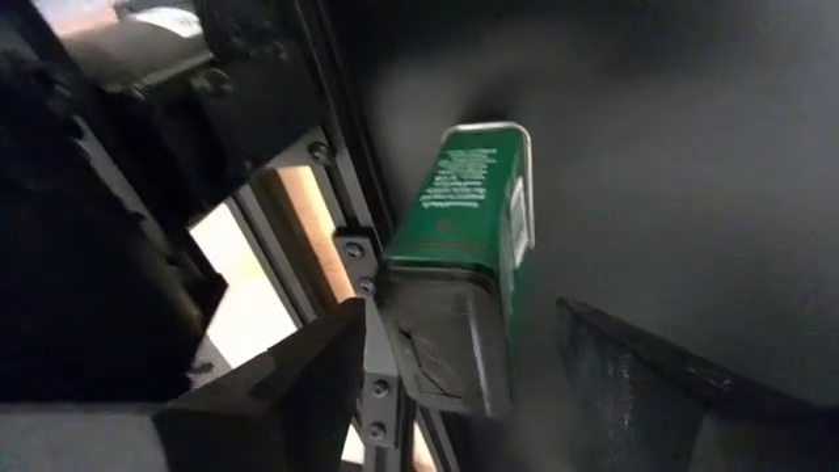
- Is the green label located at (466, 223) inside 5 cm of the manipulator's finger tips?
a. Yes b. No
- a
